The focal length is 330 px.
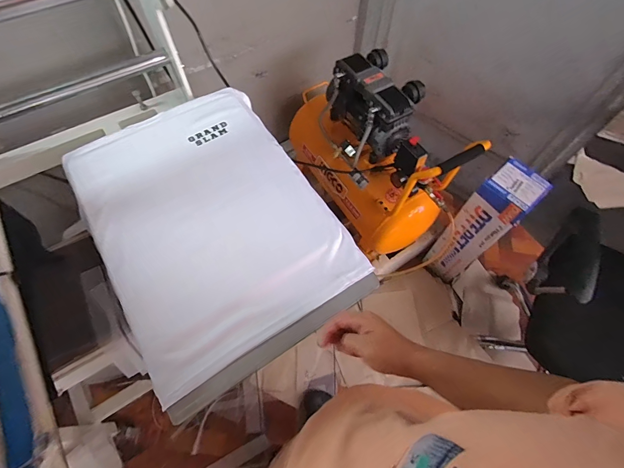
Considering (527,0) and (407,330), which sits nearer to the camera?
(527,0)

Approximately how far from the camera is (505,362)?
4.208 feet

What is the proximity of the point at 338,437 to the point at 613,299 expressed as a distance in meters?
0.923

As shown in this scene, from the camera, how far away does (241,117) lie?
758mm

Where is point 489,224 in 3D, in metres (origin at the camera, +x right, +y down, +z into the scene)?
(0.604, -0.033, 1.105)

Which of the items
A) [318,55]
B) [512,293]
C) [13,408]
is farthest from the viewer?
[512,293]

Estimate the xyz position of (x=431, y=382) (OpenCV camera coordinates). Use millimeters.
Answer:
(144, 178, 397)

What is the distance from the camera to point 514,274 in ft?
5.247

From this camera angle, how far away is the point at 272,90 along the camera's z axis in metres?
1.267

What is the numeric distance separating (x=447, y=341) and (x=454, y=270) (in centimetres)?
35.8

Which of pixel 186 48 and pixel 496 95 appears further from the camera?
pixel 496 95

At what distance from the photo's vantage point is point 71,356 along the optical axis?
0.615 meters

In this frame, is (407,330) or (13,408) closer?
(13,408)

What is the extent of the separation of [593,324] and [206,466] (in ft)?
4.599

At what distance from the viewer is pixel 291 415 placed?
1261 millimetres

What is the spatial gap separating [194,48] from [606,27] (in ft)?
3.833

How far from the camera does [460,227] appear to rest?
1.232 metres

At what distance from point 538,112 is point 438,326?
0.887m

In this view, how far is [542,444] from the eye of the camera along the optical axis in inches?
8.50

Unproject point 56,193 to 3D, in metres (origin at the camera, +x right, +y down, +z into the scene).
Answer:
(-0.801, -0.127, 1.064)

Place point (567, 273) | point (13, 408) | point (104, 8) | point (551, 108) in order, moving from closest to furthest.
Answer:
point (13, 408) → point (104, 8) → point (567, 273) → point (551, 108)

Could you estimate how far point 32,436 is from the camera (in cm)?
38.7

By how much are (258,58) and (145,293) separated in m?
0.925
